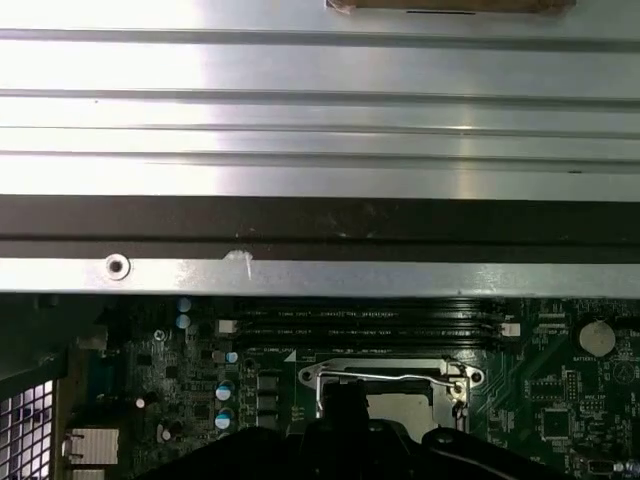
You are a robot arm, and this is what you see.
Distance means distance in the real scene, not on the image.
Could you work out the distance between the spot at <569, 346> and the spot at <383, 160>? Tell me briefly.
6.0 in or so.

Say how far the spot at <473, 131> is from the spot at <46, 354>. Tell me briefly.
approx 10.1 in

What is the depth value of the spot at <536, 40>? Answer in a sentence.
It's roughly 10.0 in from the lens.

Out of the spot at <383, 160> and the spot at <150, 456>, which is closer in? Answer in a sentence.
It looks like the spot at <150, 456> is nearer.

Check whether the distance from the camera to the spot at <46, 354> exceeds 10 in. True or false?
false

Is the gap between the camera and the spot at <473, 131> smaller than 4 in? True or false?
false

